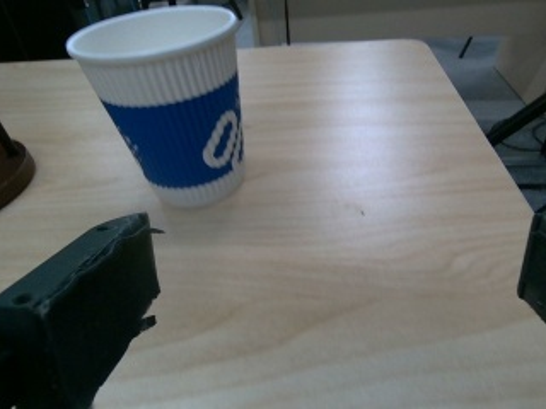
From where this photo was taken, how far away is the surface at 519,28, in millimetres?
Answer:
1292 mm
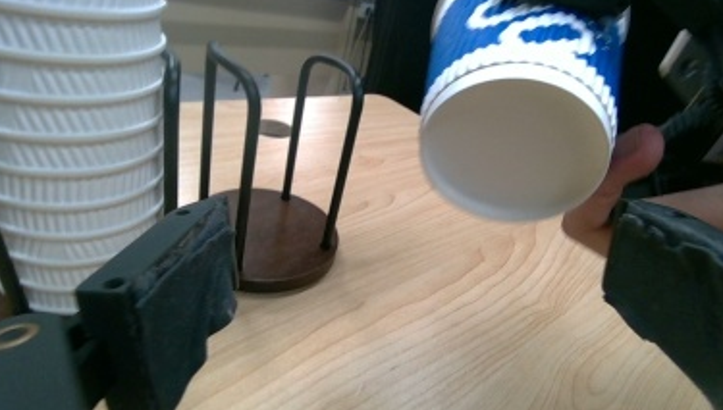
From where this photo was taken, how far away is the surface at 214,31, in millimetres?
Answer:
1532 mm
